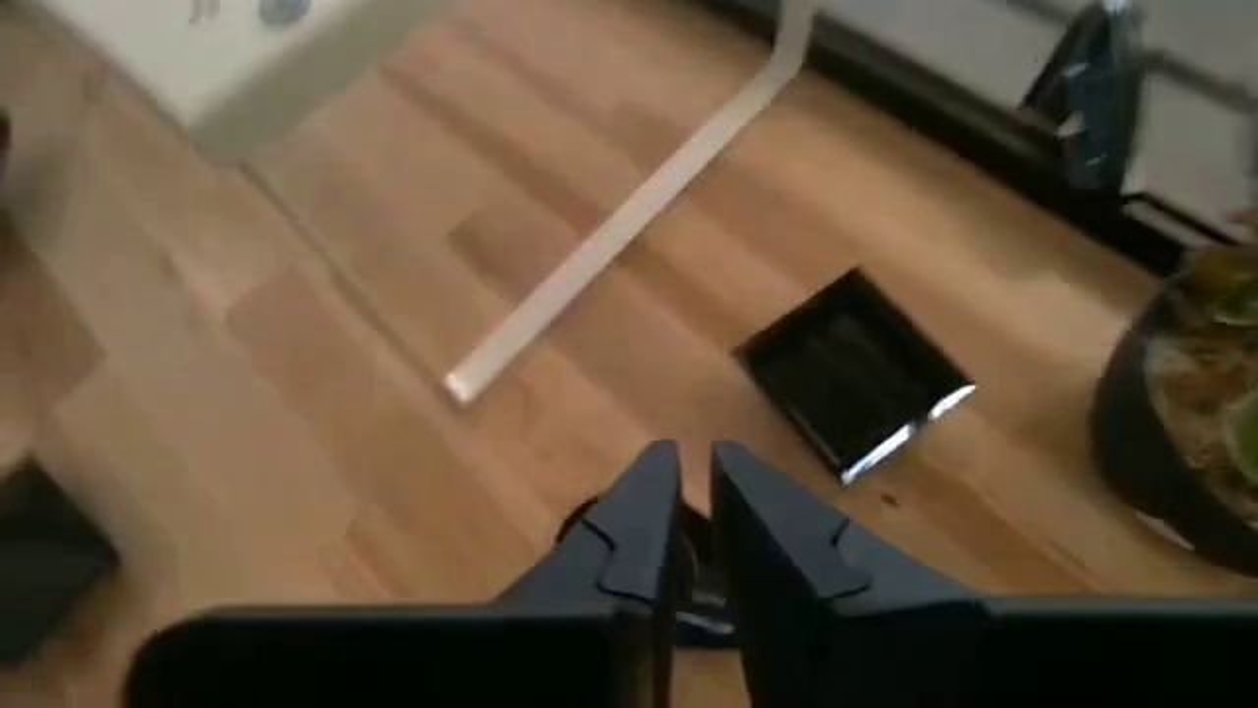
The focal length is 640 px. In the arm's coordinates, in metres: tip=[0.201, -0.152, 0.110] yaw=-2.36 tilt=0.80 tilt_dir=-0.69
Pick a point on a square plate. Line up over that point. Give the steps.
Square plate: at (854, 374)
Spot straight below the gripper: (707, 559)
Offset right in the image ~ 0.056 m
Offset up in the image ~ 0.064 m
Image right, in the arm's axes = (cos(yaw), sin(yaw)) = (cos(-2.36), sin(-2.36)) = (-0.710, -0.704)
Image up, in the arm's axes = (-sin(yaw), cos(yaw)) = (0.704, -0.710)
Move = offset right * image right + offset up * image up = 0.056 * (-0.710, -0.704) + 0.064 * (0.704, -0.710) = (0.005, -0.085) m
New position = tip + move = (0.201, -0.152) + (0.005, -0.085) = (0.206, -0.237) m
Length of the move = sqrt(0.005**2 + (-0.085)**2) = 0.085 m
Already lined up (within 0.02 m)? 0.085 >= 0.02, so no
